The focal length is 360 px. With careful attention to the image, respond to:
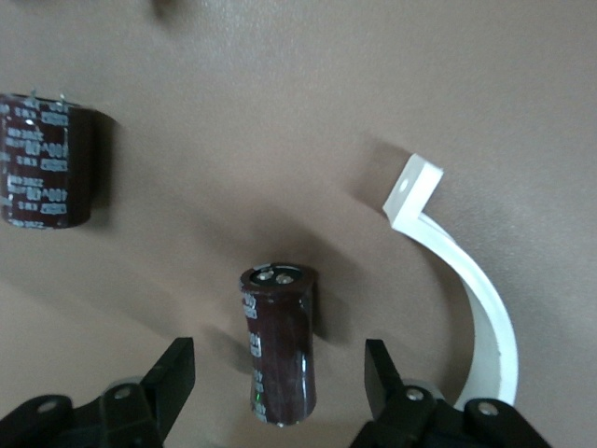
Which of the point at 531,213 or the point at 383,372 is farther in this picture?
the point at 531,213

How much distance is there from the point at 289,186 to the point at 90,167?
8.2cm

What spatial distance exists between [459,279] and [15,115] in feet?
0.592

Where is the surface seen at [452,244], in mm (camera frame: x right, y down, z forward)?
(57, 6, 136)

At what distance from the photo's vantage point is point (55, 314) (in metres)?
0.173

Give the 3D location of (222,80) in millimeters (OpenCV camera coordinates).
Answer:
(-31, -57, 140)

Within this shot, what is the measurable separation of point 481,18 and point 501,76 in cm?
2.2

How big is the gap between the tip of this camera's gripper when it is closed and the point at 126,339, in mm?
76

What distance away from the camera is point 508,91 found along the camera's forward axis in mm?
136

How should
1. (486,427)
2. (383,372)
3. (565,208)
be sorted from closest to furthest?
(486,427) → (383,372) → (565,208)

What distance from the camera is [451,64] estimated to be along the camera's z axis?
135mm

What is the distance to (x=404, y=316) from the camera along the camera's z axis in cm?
16.4

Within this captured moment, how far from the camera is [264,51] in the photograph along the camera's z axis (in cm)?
13.7

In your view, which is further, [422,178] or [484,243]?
[484,243]

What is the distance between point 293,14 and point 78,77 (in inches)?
3.48

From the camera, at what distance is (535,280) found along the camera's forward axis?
15.6 centimetres

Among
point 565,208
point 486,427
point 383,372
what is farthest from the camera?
point 565,208

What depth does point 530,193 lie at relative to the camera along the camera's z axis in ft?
0.479

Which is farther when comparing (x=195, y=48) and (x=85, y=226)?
(x=85, y=226)

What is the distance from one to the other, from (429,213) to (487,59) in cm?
6.1

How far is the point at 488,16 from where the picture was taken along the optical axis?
0.425ft

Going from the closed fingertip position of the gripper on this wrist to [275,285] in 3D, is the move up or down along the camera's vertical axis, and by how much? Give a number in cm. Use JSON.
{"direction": "up", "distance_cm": 4.0}

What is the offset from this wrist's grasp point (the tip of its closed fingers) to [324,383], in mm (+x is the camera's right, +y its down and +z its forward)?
(21, 13, 11)

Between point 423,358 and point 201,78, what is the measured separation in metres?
0.157

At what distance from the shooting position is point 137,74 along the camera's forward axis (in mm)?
141

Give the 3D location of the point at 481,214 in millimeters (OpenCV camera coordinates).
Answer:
(75, -6, 149)

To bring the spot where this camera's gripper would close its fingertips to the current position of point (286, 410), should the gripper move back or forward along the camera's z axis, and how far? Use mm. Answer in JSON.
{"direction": "back", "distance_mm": 21}
